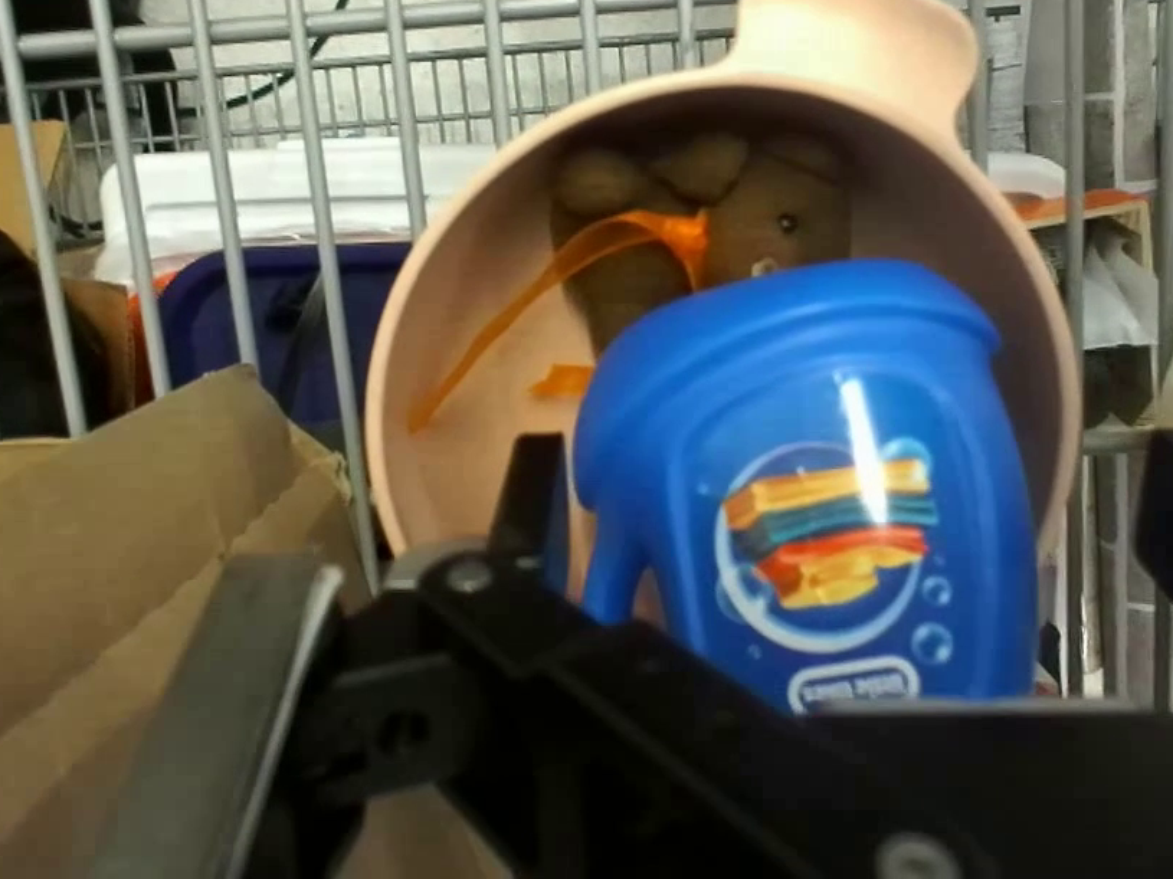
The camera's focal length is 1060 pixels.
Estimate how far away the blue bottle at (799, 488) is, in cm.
16.7
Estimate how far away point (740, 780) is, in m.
0.078
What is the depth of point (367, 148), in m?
0.630
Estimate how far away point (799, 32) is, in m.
0.165
